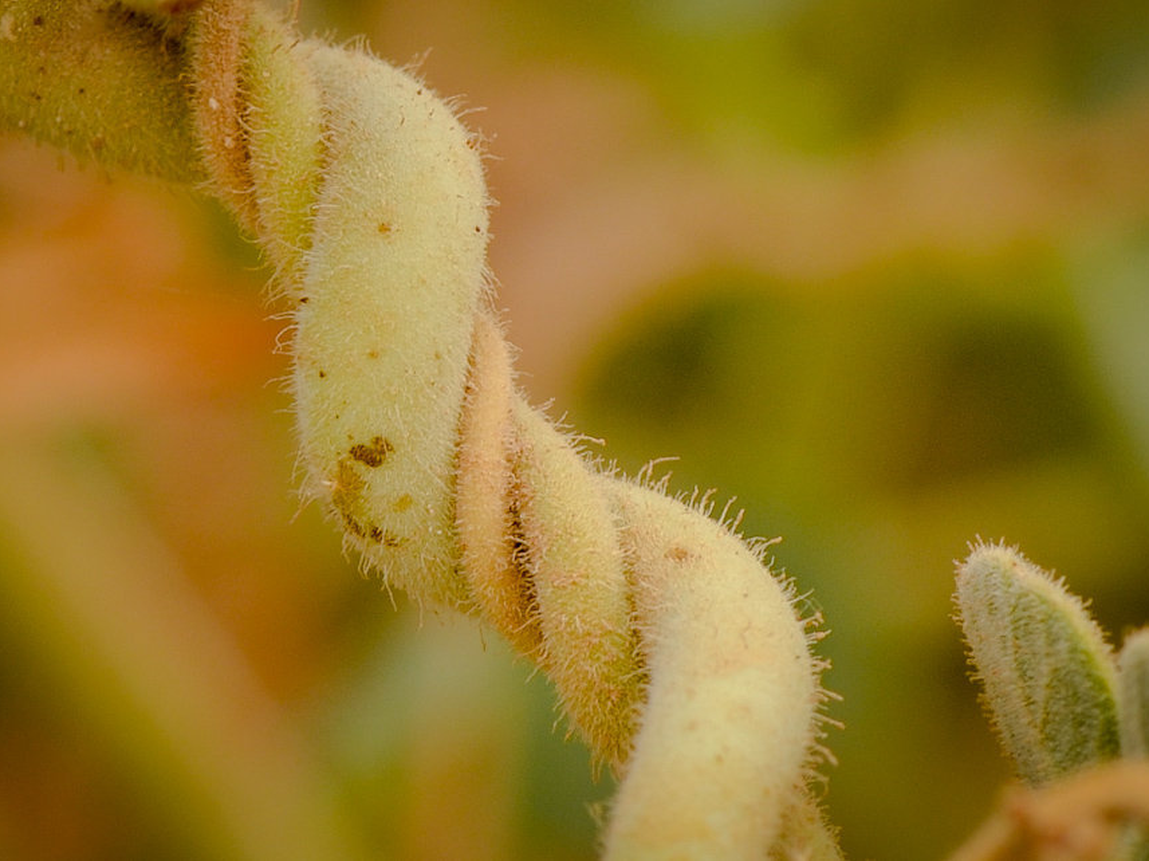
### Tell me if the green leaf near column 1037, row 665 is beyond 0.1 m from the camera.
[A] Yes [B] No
B

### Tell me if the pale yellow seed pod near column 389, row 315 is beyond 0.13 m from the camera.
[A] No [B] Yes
A

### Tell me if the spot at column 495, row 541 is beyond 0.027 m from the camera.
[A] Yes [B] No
A

